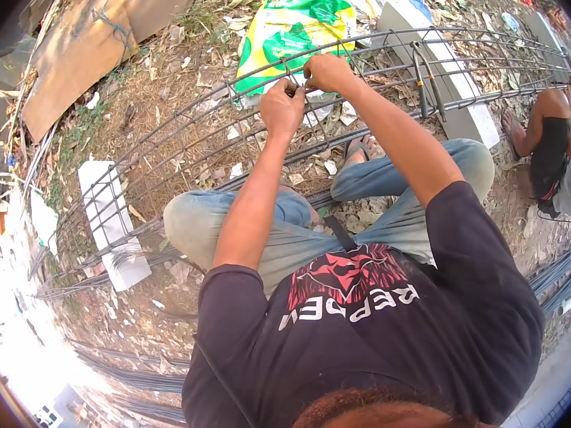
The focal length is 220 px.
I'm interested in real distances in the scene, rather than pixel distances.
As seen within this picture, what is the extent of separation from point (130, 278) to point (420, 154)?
1036 mm

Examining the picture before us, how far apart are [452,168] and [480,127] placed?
18.74 inches

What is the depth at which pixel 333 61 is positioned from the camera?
35.5 centimetres

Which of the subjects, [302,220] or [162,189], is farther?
[162,189]

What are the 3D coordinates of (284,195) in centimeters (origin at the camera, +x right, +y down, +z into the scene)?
(-0.2, -5.5, 63.8)

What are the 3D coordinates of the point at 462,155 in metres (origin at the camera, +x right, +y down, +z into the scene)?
(0.350, -0.116, 0.319)

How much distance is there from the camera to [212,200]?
393 mm

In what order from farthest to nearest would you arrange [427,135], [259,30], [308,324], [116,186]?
[116,186] → [259,30] → [427,135] → [308,324]

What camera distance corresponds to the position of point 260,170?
1.214 ft

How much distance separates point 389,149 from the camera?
0.994 feet

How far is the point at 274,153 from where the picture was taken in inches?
14.73

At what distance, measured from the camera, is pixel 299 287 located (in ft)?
1.06

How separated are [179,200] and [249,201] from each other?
0.429 feet

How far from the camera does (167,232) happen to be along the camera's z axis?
1.208 ft

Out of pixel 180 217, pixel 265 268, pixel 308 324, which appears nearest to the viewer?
pixel 308 324

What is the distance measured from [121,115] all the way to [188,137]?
0.45 meters

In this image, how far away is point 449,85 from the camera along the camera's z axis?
0.43 metres

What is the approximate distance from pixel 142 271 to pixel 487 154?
1206mm

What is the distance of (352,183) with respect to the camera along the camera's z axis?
61.2 centimetres

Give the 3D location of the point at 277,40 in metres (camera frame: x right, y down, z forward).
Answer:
(-0.034, -0.631, 0.618)

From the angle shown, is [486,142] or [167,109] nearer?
[486,142]

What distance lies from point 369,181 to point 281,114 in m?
0.34

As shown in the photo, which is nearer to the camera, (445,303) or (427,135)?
(445,303)
